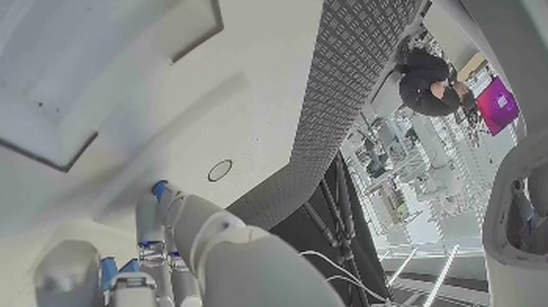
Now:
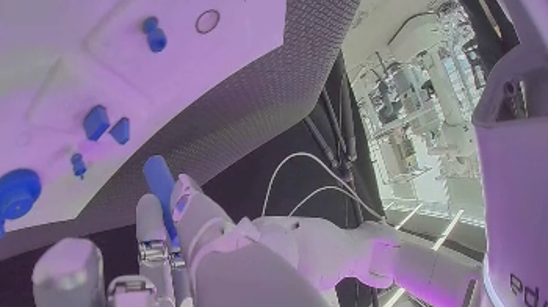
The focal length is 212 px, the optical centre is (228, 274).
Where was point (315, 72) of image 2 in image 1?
[316, 171]
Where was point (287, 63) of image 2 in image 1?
[291, 173]
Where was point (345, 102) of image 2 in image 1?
[341, 185]
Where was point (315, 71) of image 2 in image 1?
[316, 170]
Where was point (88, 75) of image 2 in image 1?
[94, 238]
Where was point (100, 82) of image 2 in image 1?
[108, 240]
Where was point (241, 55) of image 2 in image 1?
[250, 181]
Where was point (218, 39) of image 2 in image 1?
[229, 178]
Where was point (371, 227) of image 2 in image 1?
out of view
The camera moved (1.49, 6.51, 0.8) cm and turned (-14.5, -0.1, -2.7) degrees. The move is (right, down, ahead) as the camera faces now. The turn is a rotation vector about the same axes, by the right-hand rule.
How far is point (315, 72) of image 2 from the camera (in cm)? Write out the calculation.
Same point in image 1: (316, 171)
Lens distortion: too large to triangulate
Estimated depth ≈ 31.0 cm
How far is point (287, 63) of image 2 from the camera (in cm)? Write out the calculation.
Same point in image 1: (291, 173)
Lens distortion: too large to triangulate
Estimated depth ≈ 25.5 cm
